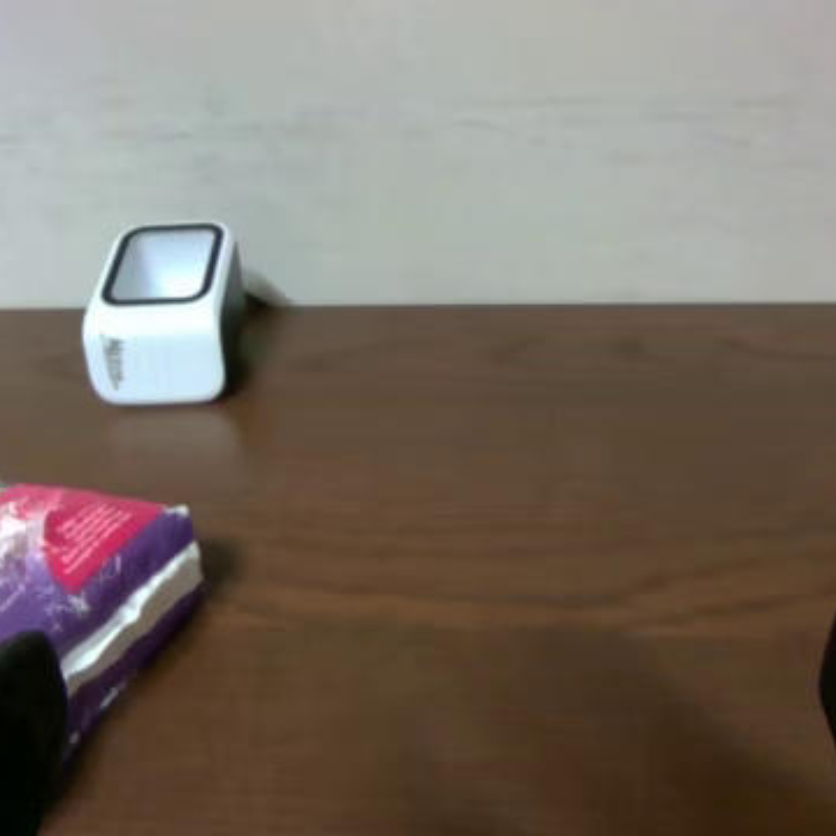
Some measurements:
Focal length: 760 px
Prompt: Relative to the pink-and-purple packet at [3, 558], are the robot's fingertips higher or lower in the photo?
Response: lower

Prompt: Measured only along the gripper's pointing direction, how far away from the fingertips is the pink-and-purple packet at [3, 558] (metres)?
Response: 0.156

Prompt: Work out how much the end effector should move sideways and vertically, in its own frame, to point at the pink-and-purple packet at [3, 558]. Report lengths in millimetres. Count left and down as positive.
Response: [+157, +92]

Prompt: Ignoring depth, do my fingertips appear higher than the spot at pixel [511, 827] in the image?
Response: yes

